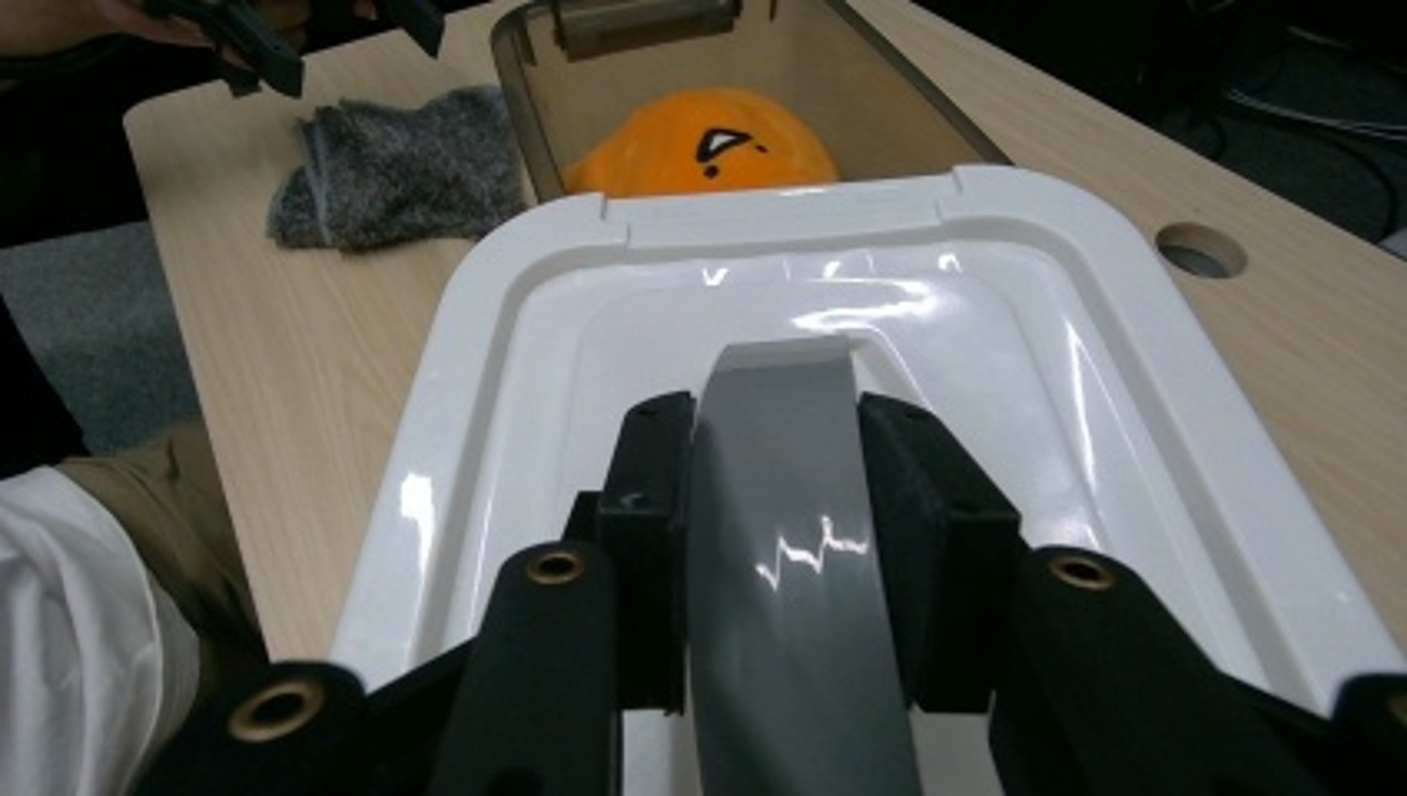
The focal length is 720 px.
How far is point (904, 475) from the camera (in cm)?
8.1
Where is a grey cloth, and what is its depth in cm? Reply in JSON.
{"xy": [406, 174], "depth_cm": 42.1}
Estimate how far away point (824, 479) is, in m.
0.087
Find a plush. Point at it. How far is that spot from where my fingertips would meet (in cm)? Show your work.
Where the fingertips would meet: pixel (759, 453), depth ≈ 11.2 cm
Plush: pixel (711, 140), depth ≈ 30.1 cm
Ahead = object depth - fingertip depth = 30.1 - 11.2 = 18.9 cm
Right of the fingertips ≈ -0.5 cm
Down from the fingertips ≈ -11.7 cm
Total distance = √(ahead² + right² + down²) = √(18.9² + (-0.5)² + (-11.7)²) = 22.2 cm
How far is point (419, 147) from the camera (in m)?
0.418
